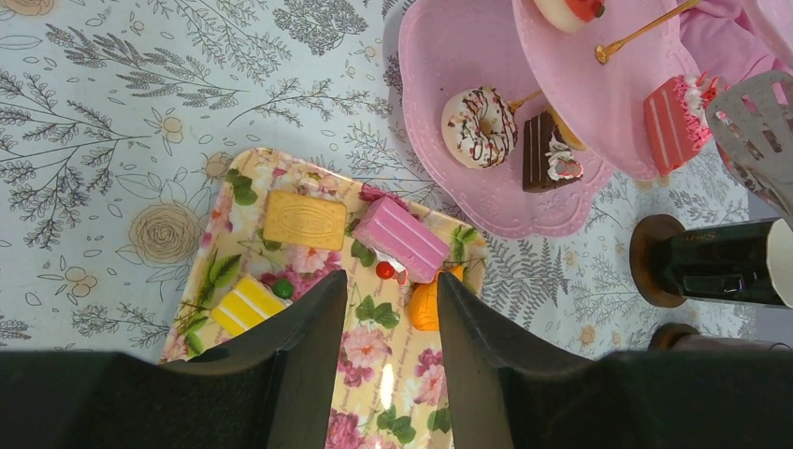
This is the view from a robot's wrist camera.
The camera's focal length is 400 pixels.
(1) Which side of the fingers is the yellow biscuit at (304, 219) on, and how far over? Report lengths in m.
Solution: 0.063 meters left, roughly.
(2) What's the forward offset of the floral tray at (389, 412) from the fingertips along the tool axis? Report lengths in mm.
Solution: 6 millimeters more.
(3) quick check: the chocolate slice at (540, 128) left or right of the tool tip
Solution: Right.
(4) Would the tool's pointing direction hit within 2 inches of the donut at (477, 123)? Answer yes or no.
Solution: No.
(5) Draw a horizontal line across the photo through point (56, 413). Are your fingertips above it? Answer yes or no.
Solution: Yes.
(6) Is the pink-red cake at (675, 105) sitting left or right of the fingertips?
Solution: Right, that's it.
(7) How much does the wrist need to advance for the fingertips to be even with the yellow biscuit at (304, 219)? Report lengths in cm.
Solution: 10.3 centimeters ahead.
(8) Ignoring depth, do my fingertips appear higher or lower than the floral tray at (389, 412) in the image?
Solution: The fingertips are higher in the image.
